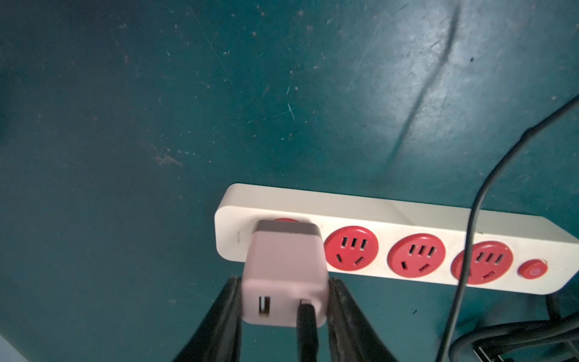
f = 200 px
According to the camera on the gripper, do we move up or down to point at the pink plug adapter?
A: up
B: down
A
